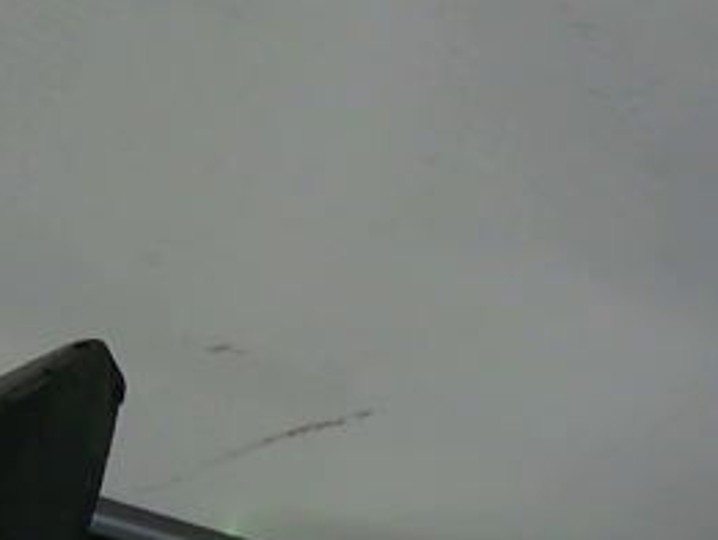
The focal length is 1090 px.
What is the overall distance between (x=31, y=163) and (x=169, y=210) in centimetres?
4.3

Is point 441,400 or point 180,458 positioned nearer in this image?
point 441,400

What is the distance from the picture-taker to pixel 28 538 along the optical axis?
12.5cm

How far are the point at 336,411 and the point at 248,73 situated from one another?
0.441ft

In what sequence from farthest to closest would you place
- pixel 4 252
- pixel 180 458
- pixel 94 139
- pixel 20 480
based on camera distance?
1. pixel 180 458
2. pixel 4 252
3. pixel 94 139
4. pixel 20 480

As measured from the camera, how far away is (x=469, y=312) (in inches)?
14.10

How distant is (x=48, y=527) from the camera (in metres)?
0.13

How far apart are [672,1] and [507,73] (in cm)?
5.0

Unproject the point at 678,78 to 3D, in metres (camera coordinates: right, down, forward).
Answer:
(0.091, -0.055, 0.301)

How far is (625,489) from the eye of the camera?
15.80 inches

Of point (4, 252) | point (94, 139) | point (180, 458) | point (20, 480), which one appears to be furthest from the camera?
point (180, 458)

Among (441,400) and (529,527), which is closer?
(441,400)

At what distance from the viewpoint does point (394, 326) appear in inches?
14.38

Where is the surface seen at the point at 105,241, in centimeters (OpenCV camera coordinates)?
(-8.0, -0.9, 35.5)

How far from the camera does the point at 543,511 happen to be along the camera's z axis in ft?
1.35

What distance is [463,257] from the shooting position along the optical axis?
0.35 m

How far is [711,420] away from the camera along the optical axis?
37.7 cm

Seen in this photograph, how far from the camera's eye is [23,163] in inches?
13.38

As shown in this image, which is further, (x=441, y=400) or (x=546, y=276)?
(x=441, y=400)

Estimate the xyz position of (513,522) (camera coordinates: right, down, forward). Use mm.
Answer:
(60, 97, 418)

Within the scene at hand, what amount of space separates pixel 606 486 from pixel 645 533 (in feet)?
0.10

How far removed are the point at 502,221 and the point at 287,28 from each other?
3.50 inches

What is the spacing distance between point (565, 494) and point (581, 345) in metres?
0.07
